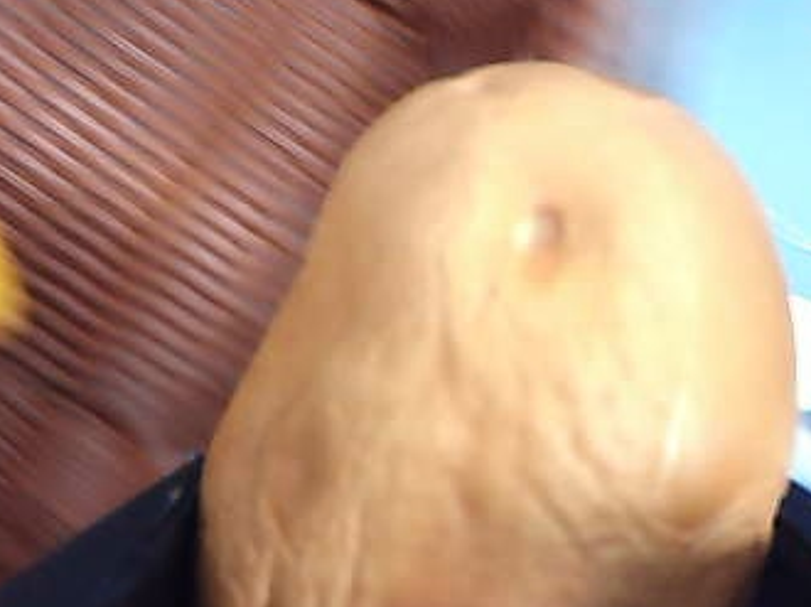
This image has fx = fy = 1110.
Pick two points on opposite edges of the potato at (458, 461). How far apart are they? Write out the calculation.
Actual size ≈ 5.5 cm
Opposite edges: (210, 448), (784, 478)
Size in pixels = √((784 − 210)² + (478 − 448)²) = 575 px
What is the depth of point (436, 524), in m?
0.095
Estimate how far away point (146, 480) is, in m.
0.297
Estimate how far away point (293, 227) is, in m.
0.333
